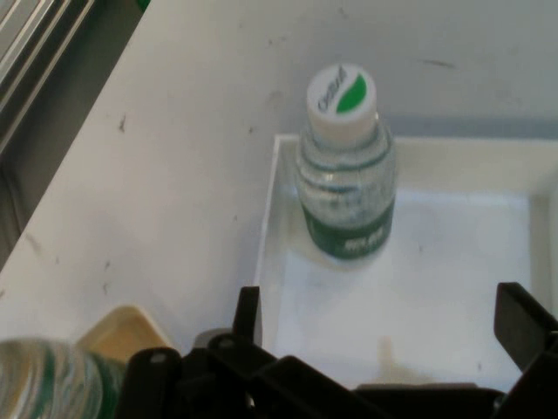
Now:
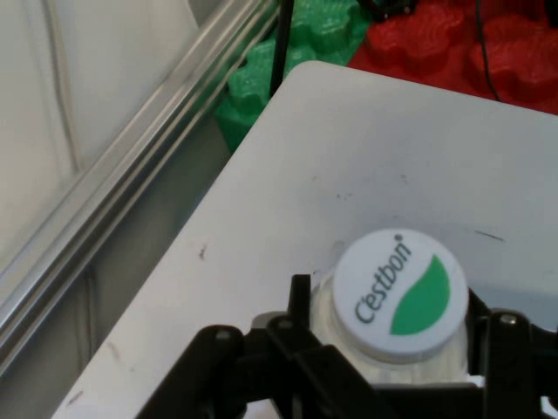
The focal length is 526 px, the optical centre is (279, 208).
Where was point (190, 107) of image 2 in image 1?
out of view
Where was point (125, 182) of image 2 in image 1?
[25, 60]
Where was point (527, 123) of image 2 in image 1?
out of view
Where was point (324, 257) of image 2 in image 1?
[261, 112]
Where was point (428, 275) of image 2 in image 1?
moved
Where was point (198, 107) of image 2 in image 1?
out of view
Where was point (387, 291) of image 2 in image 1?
moved
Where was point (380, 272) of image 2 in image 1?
moved
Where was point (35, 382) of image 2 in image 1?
out of view
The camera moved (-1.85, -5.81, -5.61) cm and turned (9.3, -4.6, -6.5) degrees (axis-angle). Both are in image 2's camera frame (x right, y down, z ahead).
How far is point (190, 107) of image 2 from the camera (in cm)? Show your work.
Same point in image 1: out of view, so can't triangulate
Depth: about 73.3 cm
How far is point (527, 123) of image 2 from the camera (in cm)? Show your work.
Same point in image 1: out of view, so can't triangulate
Depth: about 56.7 cm
